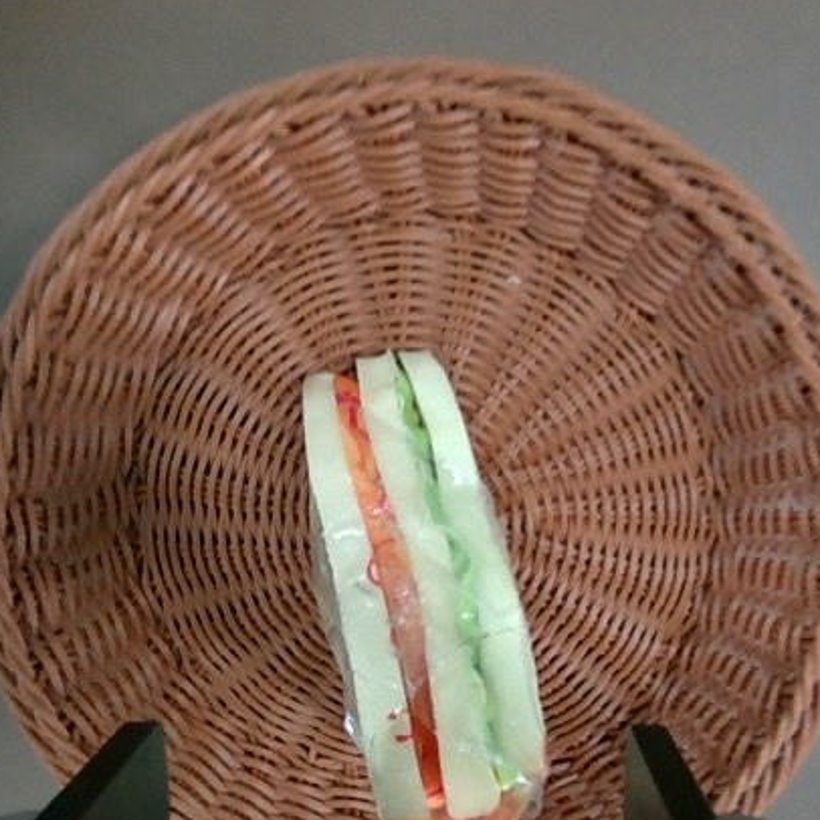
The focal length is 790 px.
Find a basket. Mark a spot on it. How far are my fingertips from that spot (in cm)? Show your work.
Where the fingertips would meet: at (401, 738), depth ~ 16.3 cm
Basket: at (641, 344), depth ~ 28.1 cm
Forward = object depth - fingertip depth = 28.1 - 16.3 = 11.8 cm
Right of the fingertips ~ 7.7 cm
Down from the fingertips ~ -10.4 cm
Total distance = sqrt(forward**2 + right**2 + down**2) = sqrt(11.8**2 + 7.7**2 + (-10.4)**2) = 17.5 cm
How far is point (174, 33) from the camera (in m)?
0.28
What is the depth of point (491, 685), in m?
0.20
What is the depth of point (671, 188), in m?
0.23
